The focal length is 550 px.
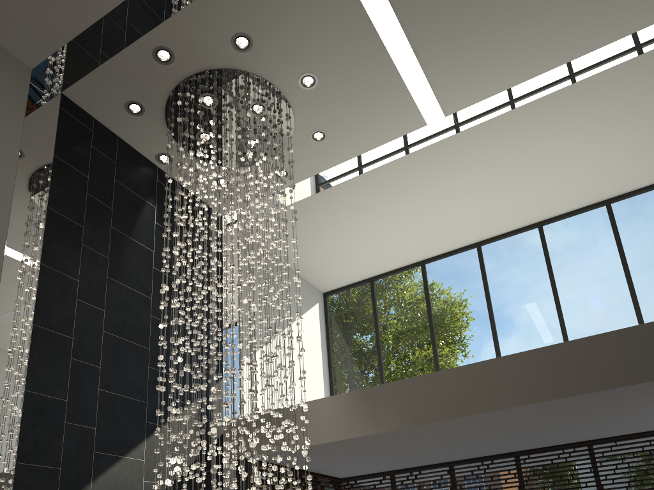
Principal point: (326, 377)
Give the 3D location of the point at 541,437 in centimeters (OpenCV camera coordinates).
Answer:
(245, 69, 628)

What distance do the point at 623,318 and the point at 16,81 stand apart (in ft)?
22.9

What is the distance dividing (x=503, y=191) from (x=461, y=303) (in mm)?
1650

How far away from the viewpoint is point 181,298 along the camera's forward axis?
461cm

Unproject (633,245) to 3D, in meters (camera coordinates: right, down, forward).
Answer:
(3.91, -1.68, 7.03)

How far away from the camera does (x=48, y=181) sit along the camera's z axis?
4839 mm

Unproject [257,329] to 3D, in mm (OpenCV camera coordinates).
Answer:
(-914, -629, 7268)

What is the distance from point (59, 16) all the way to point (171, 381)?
10.3ft

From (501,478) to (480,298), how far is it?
101 inches

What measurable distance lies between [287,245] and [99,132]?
243cm

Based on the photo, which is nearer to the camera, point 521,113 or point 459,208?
point 521,113

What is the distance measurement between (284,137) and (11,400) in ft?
12.4

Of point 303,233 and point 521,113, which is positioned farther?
point 303,233

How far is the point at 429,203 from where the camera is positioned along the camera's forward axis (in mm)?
7168

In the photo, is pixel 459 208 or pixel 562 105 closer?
pixel 562 105

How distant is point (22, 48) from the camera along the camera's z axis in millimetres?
4750

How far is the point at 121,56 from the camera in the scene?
488 centimetres

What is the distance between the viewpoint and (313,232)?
7607 millimetres

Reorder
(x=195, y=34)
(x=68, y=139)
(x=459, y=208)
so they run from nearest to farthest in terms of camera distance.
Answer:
1. (x=195, y=34)
2. (x=68, y=139)
3. (x=459, y=208)

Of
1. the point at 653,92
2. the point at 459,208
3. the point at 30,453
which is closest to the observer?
the point at 30,453

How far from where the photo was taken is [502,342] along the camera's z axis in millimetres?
7548

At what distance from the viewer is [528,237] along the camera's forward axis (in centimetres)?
776

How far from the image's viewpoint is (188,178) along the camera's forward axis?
643 cm
